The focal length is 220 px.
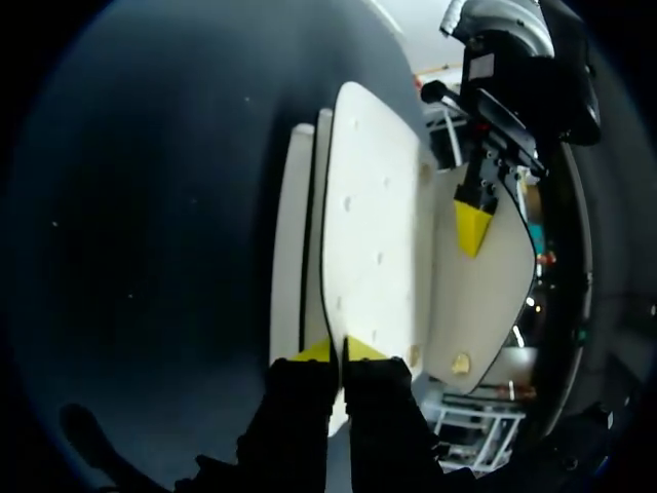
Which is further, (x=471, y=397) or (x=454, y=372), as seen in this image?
(x=471, y=397)

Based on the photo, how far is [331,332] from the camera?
0.322 ft

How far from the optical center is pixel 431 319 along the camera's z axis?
17.2 cm

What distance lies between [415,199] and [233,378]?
17.3cm

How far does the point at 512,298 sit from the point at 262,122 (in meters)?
0.199

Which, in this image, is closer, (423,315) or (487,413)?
(423,315)

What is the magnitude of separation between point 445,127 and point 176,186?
3912mm

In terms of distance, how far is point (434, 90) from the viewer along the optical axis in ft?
0.299

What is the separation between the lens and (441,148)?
303.8 cm

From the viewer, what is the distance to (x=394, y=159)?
0.133 meters

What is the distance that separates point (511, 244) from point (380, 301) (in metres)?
0.098

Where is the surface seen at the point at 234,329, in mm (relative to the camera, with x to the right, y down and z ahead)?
(-56, 41, 106)

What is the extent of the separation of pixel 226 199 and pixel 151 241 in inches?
1.86

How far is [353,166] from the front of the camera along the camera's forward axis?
0.103 meters

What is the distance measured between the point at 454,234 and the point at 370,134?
10.7 cm

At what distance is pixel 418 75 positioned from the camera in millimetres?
2028

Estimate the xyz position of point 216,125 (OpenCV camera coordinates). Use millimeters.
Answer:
(-69, -74, 95)

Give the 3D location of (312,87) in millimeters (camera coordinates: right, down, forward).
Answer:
(-22, -154, 156)

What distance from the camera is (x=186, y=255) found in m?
0.088

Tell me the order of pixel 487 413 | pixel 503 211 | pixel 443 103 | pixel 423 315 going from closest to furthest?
1. pixel 443 103
2. pixel 503 211
3. pixel 423 315
4. pixel 487 413

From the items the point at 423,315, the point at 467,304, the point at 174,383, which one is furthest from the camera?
the point at 423,315

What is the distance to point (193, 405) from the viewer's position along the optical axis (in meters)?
0.078
